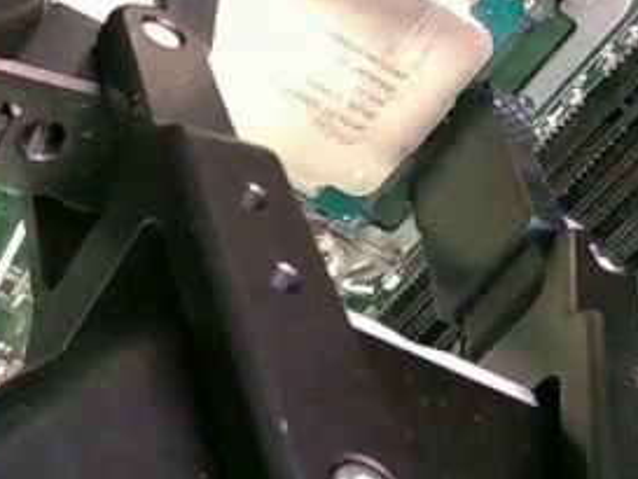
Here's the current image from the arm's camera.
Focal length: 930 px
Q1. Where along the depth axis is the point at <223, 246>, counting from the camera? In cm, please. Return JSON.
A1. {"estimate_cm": 7.8}

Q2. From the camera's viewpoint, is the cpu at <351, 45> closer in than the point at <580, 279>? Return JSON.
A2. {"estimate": false}

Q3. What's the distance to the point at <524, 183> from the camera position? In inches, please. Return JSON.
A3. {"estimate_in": 5.1}

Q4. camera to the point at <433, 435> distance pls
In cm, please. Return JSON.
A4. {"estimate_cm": 8.4}

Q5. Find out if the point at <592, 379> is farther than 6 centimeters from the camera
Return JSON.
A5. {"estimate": true}

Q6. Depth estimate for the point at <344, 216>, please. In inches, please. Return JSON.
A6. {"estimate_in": 6.7}

